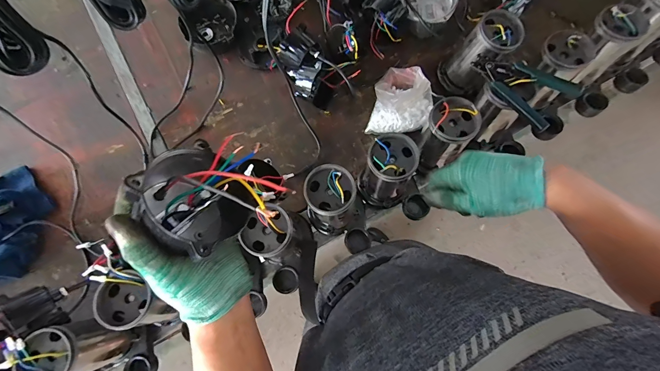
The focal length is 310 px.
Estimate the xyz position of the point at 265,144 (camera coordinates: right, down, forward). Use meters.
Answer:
(-0.154, -0.099, 0.741)

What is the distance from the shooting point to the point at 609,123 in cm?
146.8

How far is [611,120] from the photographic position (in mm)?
1459

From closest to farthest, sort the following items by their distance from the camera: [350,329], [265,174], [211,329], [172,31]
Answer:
[211,329] → [350,329] → [265,174] → [172,31]

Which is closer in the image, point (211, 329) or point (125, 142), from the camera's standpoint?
point (211, 329)

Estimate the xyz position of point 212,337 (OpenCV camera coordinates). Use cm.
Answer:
(-11.3, 14.6, 29.6)

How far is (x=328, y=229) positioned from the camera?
0.662 m

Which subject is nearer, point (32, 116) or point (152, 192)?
point (152, 192)

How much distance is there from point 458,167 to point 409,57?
51.9 centimetres

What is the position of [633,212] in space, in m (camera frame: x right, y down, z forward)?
(0.314, 0.028, 0.320)

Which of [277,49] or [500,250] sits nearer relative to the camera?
[277,49]

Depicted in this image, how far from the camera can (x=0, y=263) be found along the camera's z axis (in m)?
0.649

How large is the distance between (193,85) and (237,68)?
11.9cm

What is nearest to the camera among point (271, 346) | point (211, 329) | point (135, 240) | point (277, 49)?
point (135, 240)

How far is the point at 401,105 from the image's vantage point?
0.671 metres

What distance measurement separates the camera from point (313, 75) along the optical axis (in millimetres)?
703

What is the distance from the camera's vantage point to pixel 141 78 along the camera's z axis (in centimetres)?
78.1

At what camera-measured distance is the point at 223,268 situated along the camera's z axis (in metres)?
0.306

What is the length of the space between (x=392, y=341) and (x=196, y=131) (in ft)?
2.189

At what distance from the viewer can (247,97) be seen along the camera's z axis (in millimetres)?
770

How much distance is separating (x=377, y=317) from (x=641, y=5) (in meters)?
0.831

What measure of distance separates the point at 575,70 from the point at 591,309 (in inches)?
21.08

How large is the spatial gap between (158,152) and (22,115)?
0.346m
